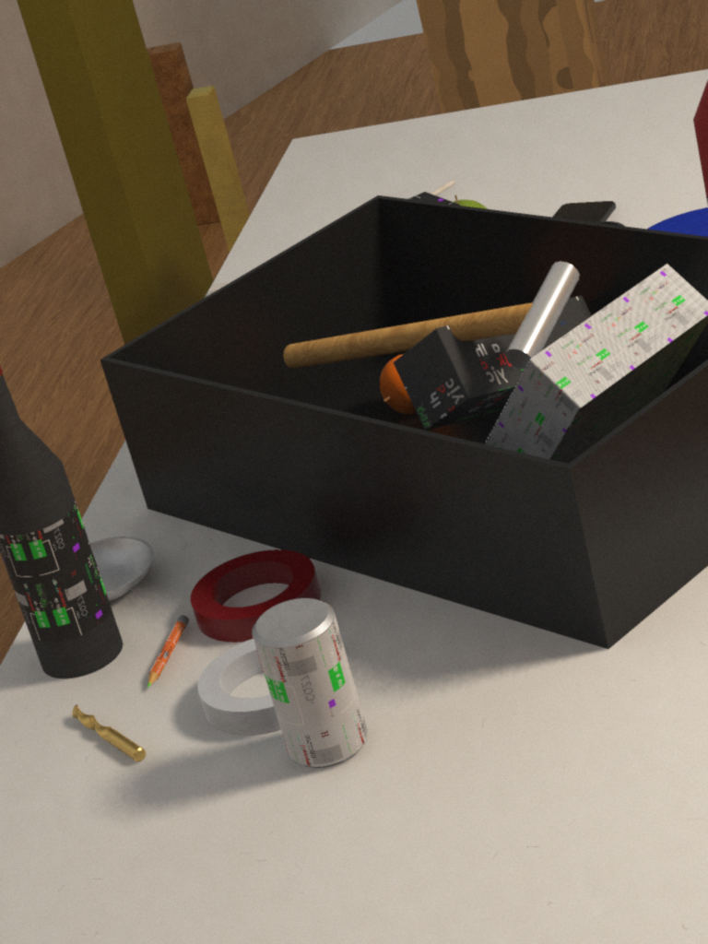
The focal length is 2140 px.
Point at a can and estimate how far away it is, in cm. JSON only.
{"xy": [310, 682], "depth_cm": 165.0}
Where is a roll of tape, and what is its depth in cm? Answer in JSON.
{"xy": [244, 578], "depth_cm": 196.6}
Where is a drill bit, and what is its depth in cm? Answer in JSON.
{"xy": [111, 736], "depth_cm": 178.4}
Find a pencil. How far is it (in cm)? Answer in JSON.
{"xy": [168, 649], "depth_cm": 189.2}
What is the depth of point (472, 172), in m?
2.799
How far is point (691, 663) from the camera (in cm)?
169.8
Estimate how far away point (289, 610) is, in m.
1.673
